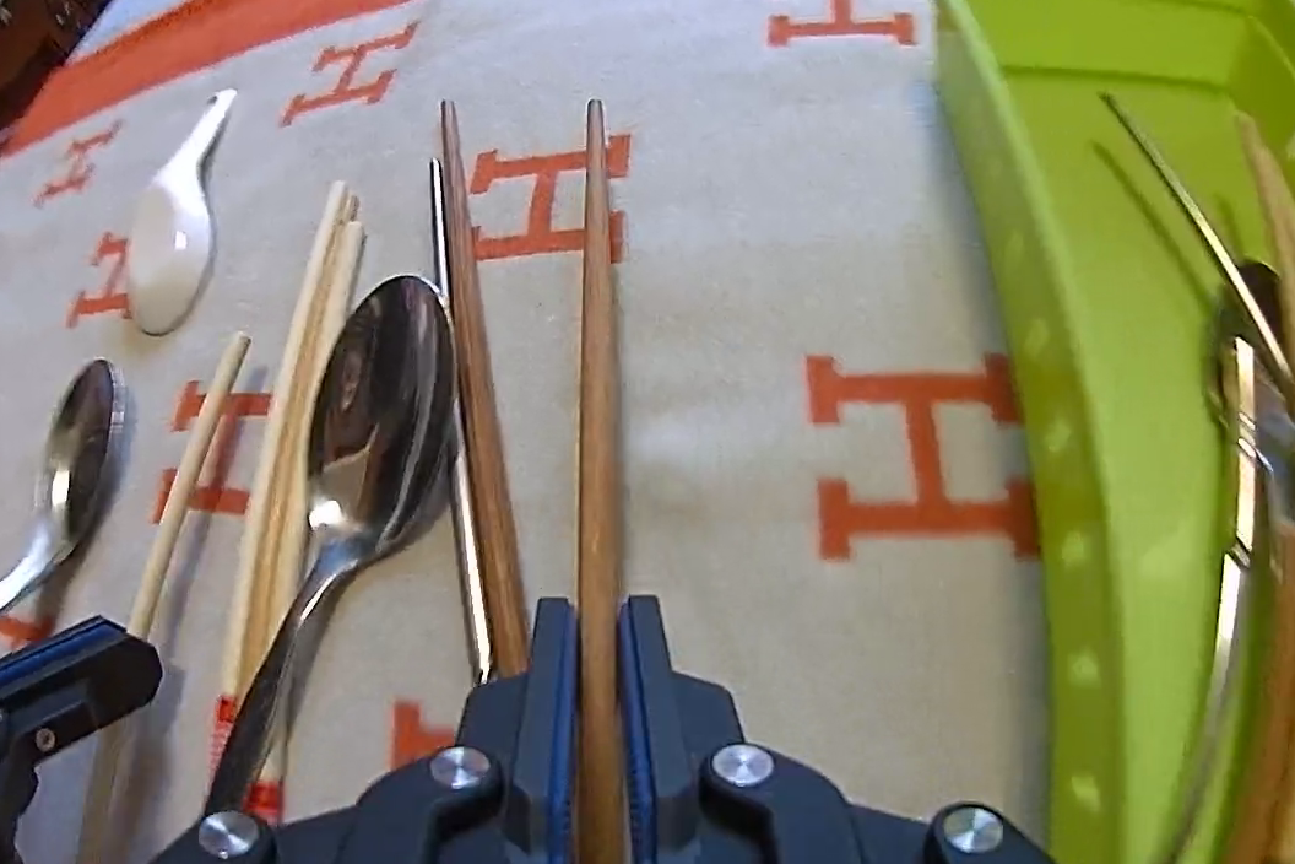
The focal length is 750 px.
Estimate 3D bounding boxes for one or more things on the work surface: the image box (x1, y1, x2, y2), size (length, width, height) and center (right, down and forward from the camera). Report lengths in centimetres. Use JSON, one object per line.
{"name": "metal spoon", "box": [206, 276, 455, 812], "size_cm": [13.0, 3.2, 2.2], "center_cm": [-6.8, 3.0, 14.7]}

